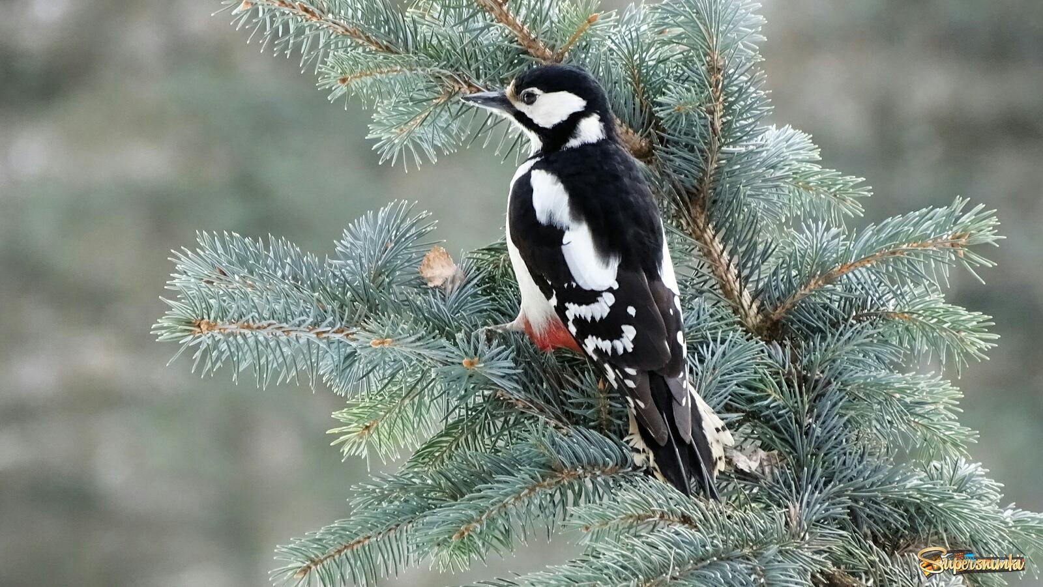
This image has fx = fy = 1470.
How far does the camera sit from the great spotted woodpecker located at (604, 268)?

In camera coordinates, the great spotted woodpecker located at (604, 268) has a depth of 64.3 centimeters.

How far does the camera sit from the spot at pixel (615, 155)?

In camera coordinates, the spot at pixel (615, 155) has a depth of 65.7 centimeters.

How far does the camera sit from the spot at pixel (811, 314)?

In camera coordinates, the spot at pixel (811, 314) has a depth of 61.8 centimeters.

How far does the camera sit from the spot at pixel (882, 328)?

In camera coordinates, the spot at pixel (882, 328) has a depth of 61.3 centimeters.

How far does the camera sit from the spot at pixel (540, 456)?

In camera coordinates, the spot at pixel (540, 456) has a depth of 55.2 centimeters.

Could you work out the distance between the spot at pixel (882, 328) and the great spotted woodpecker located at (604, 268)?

From the spot at pixel (882, 328) to the great spotted woodpecker located at (604, 268) it is 12.1 centimeters.

